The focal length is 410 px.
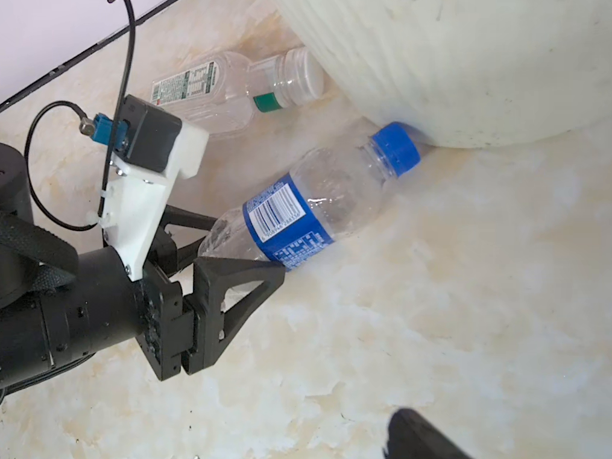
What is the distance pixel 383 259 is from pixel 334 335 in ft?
0.193

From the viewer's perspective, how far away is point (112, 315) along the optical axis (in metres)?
0.213

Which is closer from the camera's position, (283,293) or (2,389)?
(2,389)

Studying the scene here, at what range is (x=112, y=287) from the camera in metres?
0.214

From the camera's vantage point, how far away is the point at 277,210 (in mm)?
271

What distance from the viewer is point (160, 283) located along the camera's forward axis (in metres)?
0.212

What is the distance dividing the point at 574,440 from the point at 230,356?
19.9 cm

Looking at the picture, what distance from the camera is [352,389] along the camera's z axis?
286 millimetres

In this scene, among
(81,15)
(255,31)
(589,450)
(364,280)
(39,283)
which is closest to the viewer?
(39,283)

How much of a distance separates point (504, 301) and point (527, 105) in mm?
101

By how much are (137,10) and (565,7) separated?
0.525 metres

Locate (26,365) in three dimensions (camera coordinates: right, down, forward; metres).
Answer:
(-0.143, 0.068, 0.183)

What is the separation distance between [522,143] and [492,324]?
0.332ft

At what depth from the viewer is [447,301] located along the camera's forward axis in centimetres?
28.0

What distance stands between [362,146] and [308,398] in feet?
0.536

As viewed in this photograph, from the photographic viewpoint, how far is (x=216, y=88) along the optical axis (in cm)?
32.3

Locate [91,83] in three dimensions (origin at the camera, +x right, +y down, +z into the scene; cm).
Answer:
(-30.1, -19.5, 50.9)

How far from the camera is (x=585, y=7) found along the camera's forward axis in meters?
0.174

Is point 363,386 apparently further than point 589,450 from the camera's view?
Yes

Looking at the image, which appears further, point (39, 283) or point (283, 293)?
point (283, 293)

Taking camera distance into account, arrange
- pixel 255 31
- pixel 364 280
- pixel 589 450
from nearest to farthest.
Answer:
pixel 589 450 → pixel 364 280 → pixel 255 31

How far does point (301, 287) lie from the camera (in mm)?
316

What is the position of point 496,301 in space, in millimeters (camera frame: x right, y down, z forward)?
(100, 37, 272)
